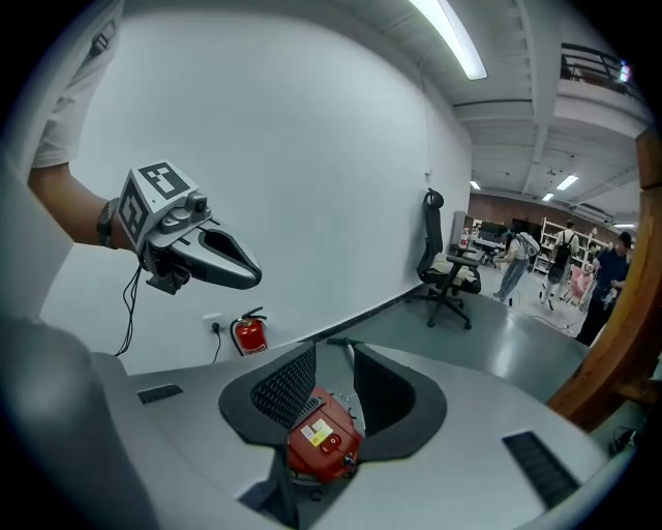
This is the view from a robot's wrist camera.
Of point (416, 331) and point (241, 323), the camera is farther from point (416, 331).
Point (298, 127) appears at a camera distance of 57.6 cm.
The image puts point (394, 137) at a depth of 87.9 cm.
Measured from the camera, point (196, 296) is 56.5 cm away.
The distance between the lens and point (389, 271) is 129.3 cm.
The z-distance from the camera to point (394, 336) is 113.5 cm.
